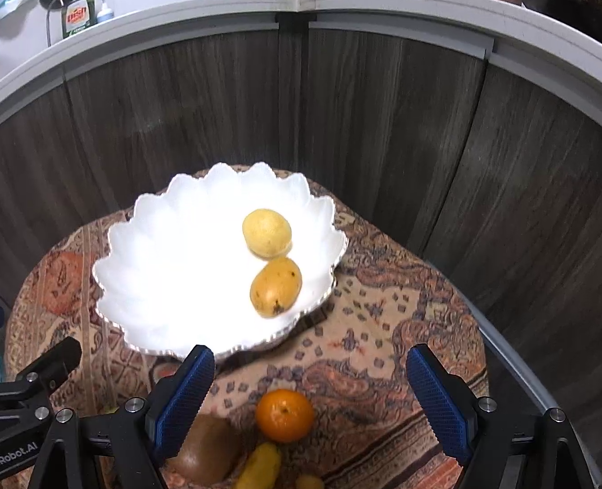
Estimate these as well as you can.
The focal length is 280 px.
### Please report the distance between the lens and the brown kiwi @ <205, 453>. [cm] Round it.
The camera is 15 cm from the brown kiwi @ <205, 453>.

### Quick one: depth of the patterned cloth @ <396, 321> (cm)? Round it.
The camera is 28 cm from the patterned cloth @ <396, 321>.

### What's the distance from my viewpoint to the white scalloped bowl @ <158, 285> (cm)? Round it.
30 cm, roughly.

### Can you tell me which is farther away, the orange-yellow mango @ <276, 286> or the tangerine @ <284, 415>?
The orange-yellow mango is farther.

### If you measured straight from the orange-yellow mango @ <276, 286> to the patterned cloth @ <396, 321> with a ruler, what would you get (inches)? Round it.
I'd say 5 in.

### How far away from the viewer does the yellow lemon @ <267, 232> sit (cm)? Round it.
32 cm.

